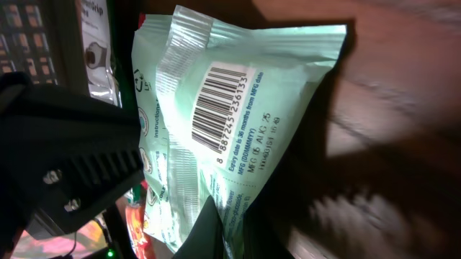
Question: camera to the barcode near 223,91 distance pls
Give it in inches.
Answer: 3.0 in

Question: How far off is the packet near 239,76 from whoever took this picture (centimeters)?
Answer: 7.2 cm

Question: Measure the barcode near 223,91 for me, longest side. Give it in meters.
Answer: 0.029 m

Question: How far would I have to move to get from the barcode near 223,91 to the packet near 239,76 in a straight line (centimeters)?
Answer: 0.7 cm

